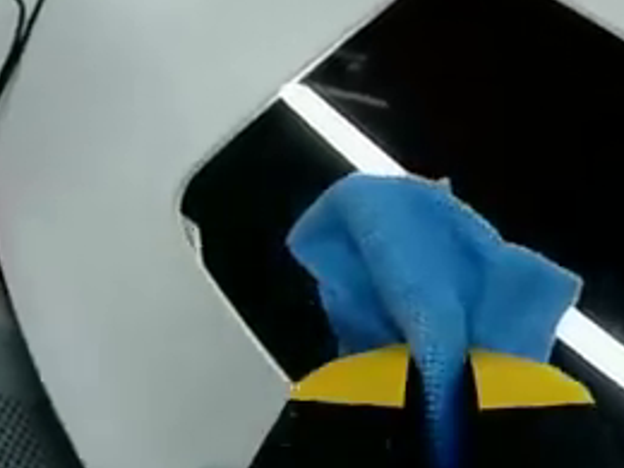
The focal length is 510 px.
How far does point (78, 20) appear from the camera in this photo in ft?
0.882

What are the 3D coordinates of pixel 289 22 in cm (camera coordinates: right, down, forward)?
(-1.2, -8.9, 20.3)

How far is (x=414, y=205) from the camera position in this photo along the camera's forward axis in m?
0.126

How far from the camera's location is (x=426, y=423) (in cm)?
9.6

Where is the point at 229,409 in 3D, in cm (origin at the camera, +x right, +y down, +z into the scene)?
(-2.8, 5.7, 15.7)

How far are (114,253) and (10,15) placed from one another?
0.255 metres

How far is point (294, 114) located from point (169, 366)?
0.101 meters

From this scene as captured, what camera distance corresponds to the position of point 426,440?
93 mm

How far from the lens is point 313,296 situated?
0.155 metres

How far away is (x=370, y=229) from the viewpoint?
126mm

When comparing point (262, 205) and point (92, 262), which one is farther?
point (92, 262)

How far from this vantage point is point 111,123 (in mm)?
220

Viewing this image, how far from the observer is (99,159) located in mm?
215

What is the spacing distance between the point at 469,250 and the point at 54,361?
0.171m

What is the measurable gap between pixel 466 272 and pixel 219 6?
6.99 inches

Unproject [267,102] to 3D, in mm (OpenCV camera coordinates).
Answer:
(-18, -50, 191)

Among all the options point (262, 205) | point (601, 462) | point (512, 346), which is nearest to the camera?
point (601, 462)

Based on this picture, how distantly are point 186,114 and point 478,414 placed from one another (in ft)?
0.550

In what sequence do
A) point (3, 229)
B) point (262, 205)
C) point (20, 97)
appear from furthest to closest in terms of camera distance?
point (20, 97) > point (3, 229) > point (262, 205)

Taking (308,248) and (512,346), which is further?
(308,248)

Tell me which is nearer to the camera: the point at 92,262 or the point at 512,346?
the point at 512,346

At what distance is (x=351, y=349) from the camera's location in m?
0.137

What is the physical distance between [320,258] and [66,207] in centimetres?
13.6
